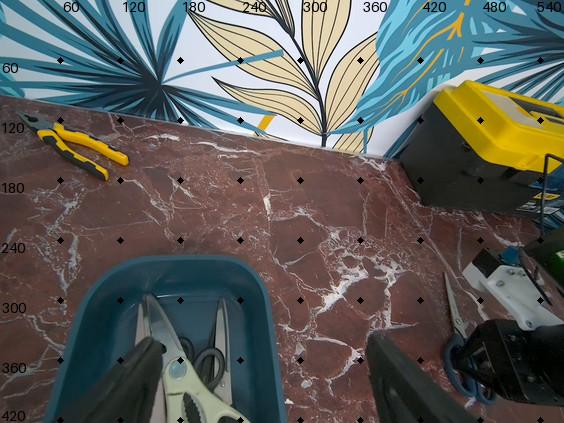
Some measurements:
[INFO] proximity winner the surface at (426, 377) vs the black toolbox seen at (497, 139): the surface at (426, 377)
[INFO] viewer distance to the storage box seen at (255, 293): 9.8 in
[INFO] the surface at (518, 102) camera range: 18.5 in
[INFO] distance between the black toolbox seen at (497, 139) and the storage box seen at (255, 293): 16.9 in
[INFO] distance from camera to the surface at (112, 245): 11.0 in
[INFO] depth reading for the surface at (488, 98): 17.1 in
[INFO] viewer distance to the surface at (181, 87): 16.6 in
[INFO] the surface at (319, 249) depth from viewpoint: 14.7 in
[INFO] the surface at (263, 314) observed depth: 9.2 in
